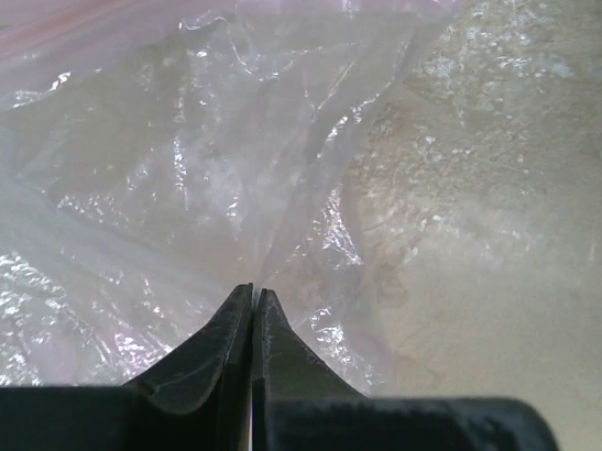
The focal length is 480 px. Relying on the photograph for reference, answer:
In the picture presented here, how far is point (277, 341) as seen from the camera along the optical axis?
0.097 meters

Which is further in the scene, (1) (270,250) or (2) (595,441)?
(2) (595,441)

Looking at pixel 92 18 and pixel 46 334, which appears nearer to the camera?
pixel 92 18

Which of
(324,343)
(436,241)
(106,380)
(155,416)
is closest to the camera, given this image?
(155,416)

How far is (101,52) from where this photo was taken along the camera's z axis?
170 mm

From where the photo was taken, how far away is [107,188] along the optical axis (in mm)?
197

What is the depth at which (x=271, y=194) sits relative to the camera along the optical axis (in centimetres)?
18.7

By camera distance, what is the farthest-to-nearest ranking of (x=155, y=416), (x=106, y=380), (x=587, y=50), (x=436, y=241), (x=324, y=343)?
1. (x=106, y=380)
2. (x=324, y=343)
3. (x=436, y=241)
4. (x=587, y=50)
5. (x=155, y=416)

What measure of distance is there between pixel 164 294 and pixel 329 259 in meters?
0.080

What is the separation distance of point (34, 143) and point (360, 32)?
140 mm

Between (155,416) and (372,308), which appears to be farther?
(372,308)

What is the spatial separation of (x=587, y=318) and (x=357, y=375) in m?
0.101

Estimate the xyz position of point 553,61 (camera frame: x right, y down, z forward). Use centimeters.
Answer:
(8.0, -5.3, 15.3)

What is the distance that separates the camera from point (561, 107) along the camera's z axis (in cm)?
16.0

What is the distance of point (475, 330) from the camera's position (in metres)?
0.209

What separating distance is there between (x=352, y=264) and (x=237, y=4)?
0.109m

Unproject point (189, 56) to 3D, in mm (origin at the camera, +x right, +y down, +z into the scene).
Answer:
(-40, -60, 167)

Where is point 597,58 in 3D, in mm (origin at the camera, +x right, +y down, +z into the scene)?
(93, -53, 152)

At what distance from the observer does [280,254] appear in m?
0.201

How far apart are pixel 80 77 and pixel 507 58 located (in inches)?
6.02

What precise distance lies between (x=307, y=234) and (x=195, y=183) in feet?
0.164

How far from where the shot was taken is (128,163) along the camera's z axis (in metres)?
0.190

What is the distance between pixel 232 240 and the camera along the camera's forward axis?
7.86 inches
